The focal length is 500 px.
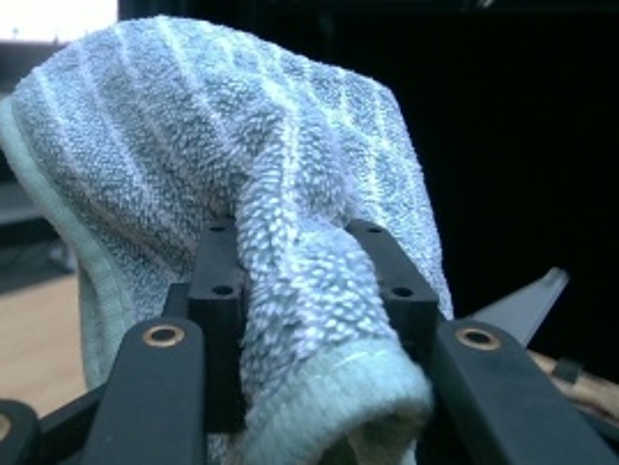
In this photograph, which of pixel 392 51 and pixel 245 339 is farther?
pixel 392 51

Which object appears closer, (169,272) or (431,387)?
(431,387)

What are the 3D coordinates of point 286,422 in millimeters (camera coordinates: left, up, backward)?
(3, -25, -67)

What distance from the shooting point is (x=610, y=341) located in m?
1.097

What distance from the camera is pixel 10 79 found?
166.1 centimetres

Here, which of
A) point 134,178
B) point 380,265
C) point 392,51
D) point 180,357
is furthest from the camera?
point 392,51

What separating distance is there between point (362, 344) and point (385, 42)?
1376mm

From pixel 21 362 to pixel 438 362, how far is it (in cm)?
46.5

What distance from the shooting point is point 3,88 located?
1452mm

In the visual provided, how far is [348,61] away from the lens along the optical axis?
141.7 cm

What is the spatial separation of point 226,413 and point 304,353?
21 millimetres

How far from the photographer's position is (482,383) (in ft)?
0.213

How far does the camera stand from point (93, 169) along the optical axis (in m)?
0.126

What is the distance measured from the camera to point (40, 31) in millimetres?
1584

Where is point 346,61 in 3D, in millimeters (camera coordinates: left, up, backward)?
(-99, 480, -1420)

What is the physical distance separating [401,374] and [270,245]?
1.17 inches

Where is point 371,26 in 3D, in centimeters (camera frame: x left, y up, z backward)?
(-16.1, 54.6, -135.3)

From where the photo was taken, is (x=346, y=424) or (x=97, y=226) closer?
(x=346, y=424)

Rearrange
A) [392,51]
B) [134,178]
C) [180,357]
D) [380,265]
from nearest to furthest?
[180,357] → [380,265] → [134,178] → [392,51]

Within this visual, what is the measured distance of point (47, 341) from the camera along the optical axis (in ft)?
1.522

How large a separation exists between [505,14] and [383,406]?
125.1cm

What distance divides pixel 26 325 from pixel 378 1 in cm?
117.5

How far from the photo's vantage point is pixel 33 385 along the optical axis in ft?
1.324
